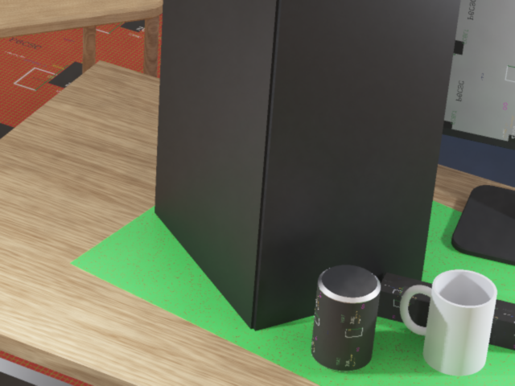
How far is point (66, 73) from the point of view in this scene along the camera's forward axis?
164.59 inches

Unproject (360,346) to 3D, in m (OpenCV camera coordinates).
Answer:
(0.122, 0.181, 2.146)

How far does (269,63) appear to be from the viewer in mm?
2028

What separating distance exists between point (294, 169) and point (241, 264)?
0.16 meters

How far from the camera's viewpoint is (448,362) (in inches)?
85.26

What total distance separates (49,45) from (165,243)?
6.556ft

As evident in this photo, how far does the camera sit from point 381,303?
2.25 m

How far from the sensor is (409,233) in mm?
2263

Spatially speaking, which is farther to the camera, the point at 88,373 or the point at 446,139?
the point at 446,139

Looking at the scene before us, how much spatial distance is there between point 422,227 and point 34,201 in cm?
53.2

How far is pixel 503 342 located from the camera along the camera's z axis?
2.22 m

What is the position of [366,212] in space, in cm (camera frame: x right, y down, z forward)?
(13.2, 2.4, 220.8)

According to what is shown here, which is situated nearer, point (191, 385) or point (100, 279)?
point (191, 385)

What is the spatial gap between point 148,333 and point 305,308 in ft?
0.65

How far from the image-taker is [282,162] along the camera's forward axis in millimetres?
2100

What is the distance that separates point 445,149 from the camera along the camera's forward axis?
9.301ft

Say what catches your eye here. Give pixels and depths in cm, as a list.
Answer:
- mug (455, 321): 213.2 cm
